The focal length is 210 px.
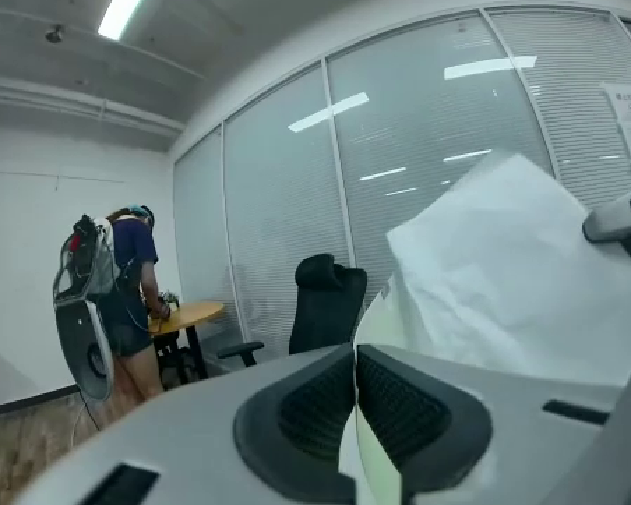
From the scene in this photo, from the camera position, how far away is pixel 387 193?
100.1 centimetres

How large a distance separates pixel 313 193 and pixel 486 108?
41.36 inches

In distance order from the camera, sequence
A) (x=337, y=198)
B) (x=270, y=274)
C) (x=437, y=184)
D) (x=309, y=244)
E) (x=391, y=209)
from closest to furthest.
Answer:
(x=437, y=184)
(x=391, y=209)
(x=337, y=198)
(x=309, y=244)
(x=270, y=274)

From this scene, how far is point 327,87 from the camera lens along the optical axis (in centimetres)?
113.4

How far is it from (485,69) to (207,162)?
7.394 feet

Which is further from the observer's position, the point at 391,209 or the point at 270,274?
the point at 270,274

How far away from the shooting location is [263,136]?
1.45 m

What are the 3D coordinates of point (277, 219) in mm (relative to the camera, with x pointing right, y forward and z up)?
(-259, 1408, 218)

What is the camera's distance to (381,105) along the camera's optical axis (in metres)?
0.97

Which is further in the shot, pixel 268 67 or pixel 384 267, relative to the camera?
pixel 268 67

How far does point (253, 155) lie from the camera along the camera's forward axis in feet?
4.95

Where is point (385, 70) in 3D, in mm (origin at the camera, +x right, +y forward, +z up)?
(370, 928, 1059)

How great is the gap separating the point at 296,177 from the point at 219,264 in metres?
1.04

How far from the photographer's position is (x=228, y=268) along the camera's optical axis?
173.9cm

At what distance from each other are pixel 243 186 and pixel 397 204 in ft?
3.82

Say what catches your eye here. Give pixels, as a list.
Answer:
- sheet (514,265)
- folder (380,477)
- person (123,296)

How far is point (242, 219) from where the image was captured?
5.248 ft

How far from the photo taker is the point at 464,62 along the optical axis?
0.69m
